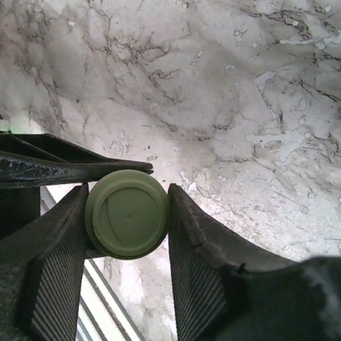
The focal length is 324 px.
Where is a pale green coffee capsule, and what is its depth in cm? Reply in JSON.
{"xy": [127, 214], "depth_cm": 12.9}
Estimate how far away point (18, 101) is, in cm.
46.8
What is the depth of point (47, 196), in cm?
42.1
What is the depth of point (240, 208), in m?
0.28
